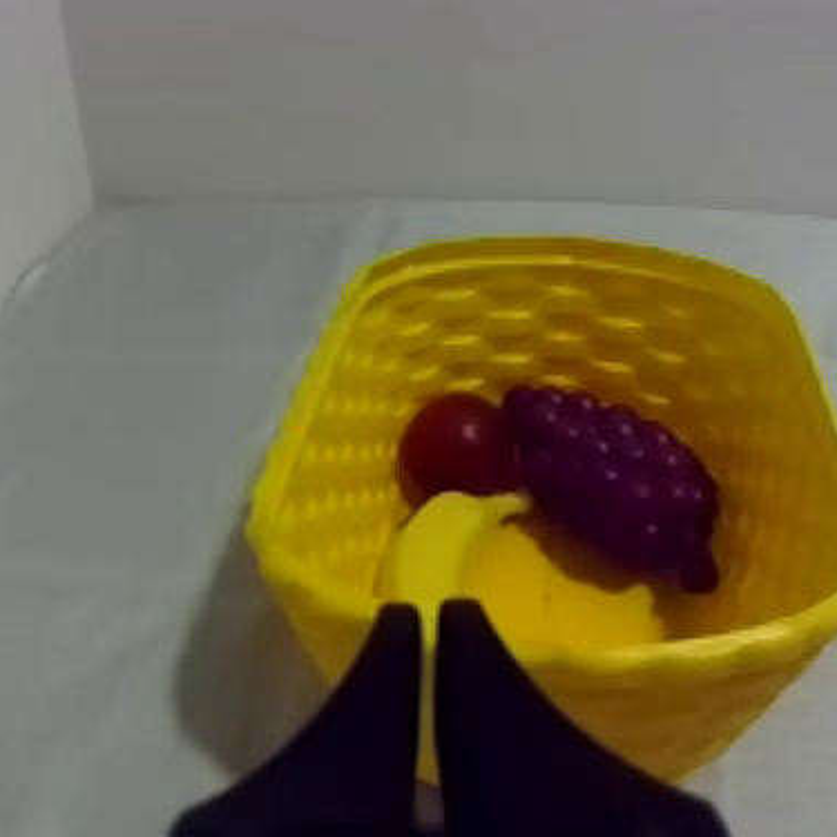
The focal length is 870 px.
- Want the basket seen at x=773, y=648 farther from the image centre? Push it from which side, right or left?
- left
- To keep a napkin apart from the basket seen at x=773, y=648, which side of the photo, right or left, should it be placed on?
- left
